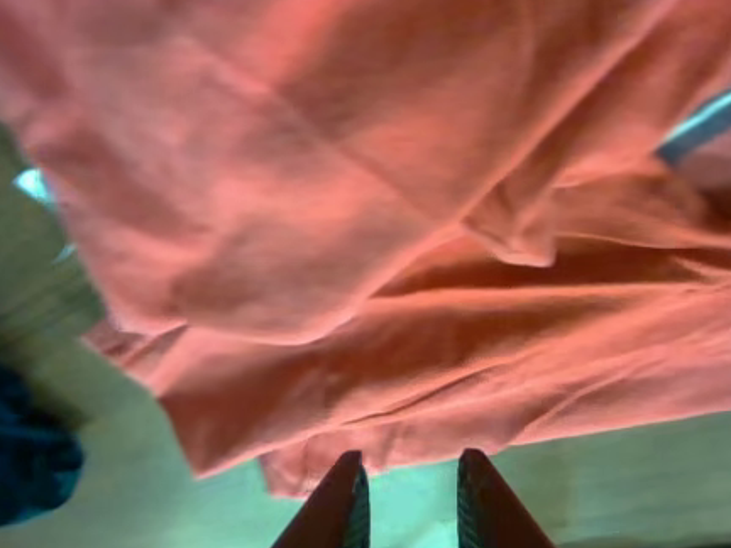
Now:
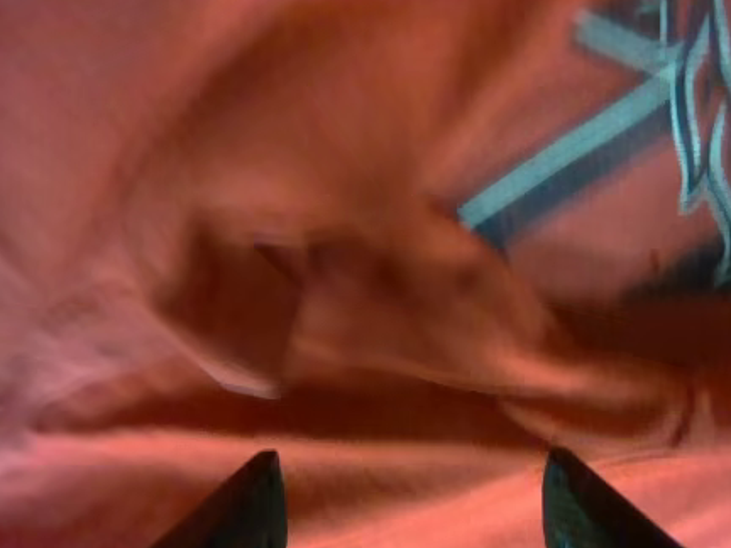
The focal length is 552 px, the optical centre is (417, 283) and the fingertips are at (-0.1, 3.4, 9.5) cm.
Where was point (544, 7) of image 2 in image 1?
out of view
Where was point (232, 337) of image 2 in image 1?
[516, 236]
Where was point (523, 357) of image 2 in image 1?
[686, 229]
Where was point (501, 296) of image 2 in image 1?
[679, 195]
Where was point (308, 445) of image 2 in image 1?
[549, 289]
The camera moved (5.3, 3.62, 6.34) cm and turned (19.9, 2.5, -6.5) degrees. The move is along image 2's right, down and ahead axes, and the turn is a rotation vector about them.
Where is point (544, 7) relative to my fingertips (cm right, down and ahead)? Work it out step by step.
In image 1: out of view, so can't triangulate
Depth ≈ 8.5 cm
Right of the camera = (x - centre x) * depth / focal length = (544 - 417) * 8.5 / 552 = 2.0 cm
Down from the camera = (y - centre y) * depth / focal length = (7 - 283) * 8.5 / 552 = -4.2 cm
From the fingertips = (right, down, depth) - fingertips = (2.0, -4.2, 8.5) - (-0.1, 3.4, 9.5) = (2.1, -7.6, -1.0) cm
Between the fingers? no
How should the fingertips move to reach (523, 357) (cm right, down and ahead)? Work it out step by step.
In image 1: (686, 229)
Lens distortion: small
Without the rotation = (686, 229) rotated by (-19.9, -2.5, 6.5) degrees = (659, 453)
Disparity in x = 659 - 523 = 136 px
Pixels from centre = 659 - 417 = 242 px
Depth = (focal length * move right - pixels from centre * move ahead) / disparity = (552 * 5.3 - 242 * 6.34) / 136 = (2925.6 - 1534.28) / 136 = 1391.32 / 136 = 10.2 cm
Right of the camera = (x - centre x) * depth / focal length = (523 - 417) * 10.2 / 552 = 2.0 cm
Down from the camera = (y - centre y) * depth / focal length = (357 - 283) * 10.2 / 552 = 1.4 cm
From the fingertips = (right, down, depth) - fingertips = (2.0, 1.4, 10.2) - (-0.1, 3.4, 9.5) = (2.1, -2.0, 0.7) cm
Between the fingers? no
